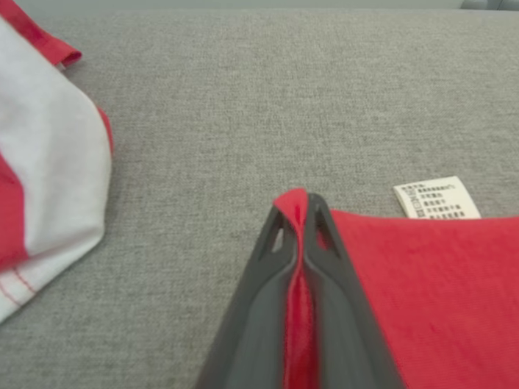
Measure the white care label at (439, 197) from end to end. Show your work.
True size ≈ 2.7 cm
Edge pixels: (399, 199), (471, 197)
Size in the image = √((471 - 399)² + (199 - 197)²) = 72 px
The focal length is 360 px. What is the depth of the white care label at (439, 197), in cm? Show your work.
Depth = focal length × true size / size in the image = 360 × 2.7 / 72 = 13.5 cm
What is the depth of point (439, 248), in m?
0.117
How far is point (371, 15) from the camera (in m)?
0.223
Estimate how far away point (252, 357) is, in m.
0.061
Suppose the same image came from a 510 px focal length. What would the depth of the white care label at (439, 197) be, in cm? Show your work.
Depth = focal length × true size / size in the image = 510 × 2.7 / 72 = 19.1 cm
